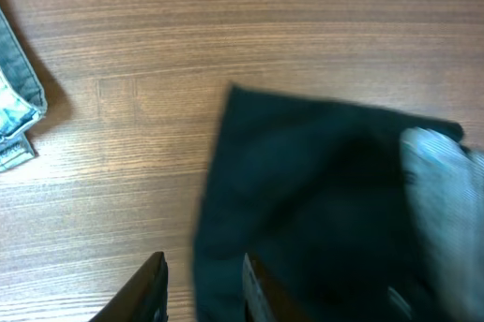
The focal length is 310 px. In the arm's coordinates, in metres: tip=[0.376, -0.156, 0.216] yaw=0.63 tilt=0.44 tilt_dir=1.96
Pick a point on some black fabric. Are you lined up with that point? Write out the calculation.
Black fabric: pixel (304, 204)
Going straight down, the gripper lands at: (182, 186)
Gap right in the picture ≈ 0.131 m
Gap up in the picture ≈ -0.020 m
Picture right, in the arm's axes = (cos(yaw), sin(yaw)) = (cos(0.63), sin(0.63)) = (0.808, 0.589)
Picture up, in the arm's axes = (-sin(yaw), cos(yaw)) = (-0.589, 0.808)
Move = gap right × picture right + gap up × picture up = 0.131 × (0.808, 0.589) + (-0.020) × (-0.589, 0.808) = (0.118, 0.061) m
Target = tip + move = (0.376, -0.156) + (0.118, 0.061) = (0.494, -0.095) m
Length of the move = √(0.118² + 0.061²) = 0.133 m
Lined up (within 0.02 m)? 0.133 ≥ 0.02, so no
